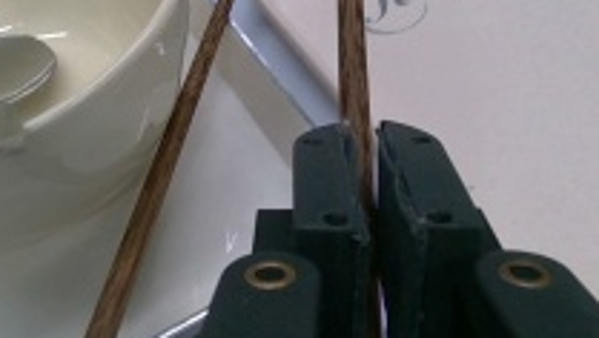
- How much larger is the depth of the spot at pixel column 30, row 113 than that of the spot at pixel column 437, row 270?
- 10.8 cm.
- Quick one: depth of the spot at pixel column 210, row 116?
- Its depth is about 20.2 cm.
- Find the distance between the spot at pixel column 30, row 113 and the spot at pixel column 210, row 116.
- The distance is about 5.5 cm.
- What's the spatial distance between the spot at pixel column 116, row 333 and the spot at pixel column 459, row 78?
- Roughly 13.3 cm in a straight line.
